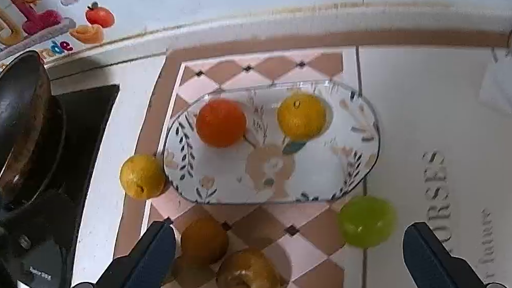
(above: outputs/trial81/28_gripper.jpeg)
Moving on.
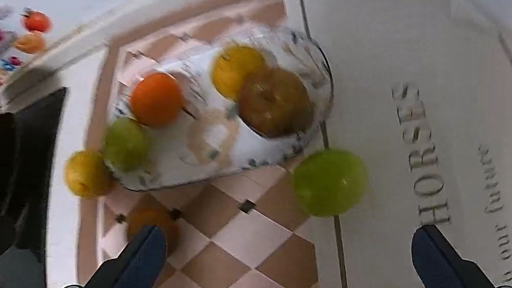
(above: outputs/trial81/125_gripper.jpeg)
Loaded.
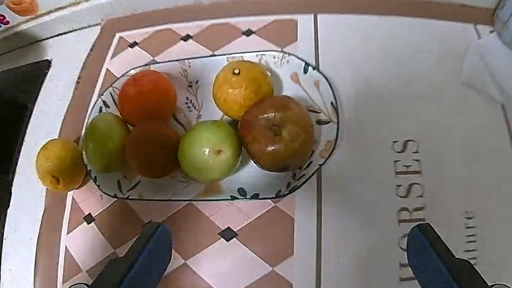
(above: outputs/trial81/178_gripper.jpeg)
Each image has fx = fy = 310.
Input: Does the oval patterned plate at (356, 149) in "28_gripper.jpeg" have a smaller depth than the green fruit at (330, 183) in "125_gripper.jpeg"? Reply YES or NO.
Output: NO
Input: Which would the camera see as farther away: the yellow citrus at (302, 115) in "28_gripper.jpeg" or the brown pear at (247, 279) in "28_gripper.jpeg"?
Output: the yellow citrus
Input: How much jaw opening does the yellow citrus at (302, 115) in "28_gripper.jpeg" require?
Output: 56 mm
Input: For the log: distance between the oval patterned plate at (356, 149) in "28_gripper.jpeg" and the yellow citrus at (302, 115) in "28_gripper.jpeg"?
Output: 79 mm
